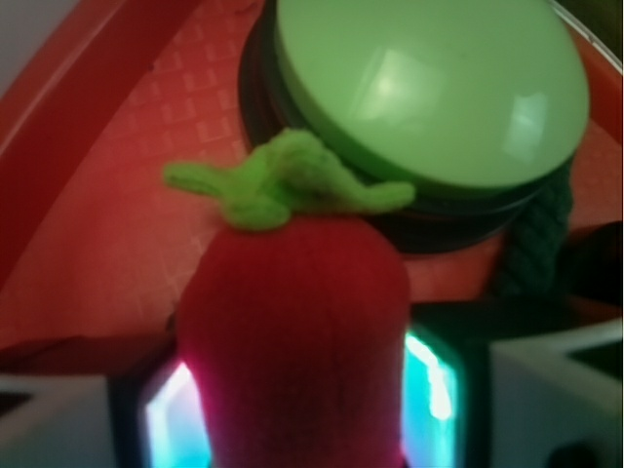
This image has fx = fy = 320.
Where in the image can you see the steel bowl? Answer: can't see any steel bowl
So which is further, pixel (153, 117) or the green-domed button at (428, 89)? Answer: pixel (153, 117)
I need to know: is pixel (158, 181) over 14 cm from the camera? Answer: no
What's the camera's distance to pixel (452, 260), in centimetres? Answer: 8.7
